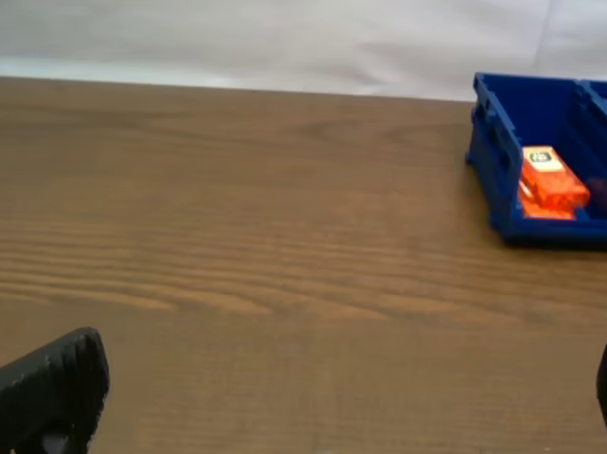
In this picture, the orange candy is left of the gripper or right? Reply in plain English.
I'm going with right.
How much more forward travel do the fingers need to be level with the orange candy? Report lengths in cm. Reply in plain English.
That'd be 28.0 cm.
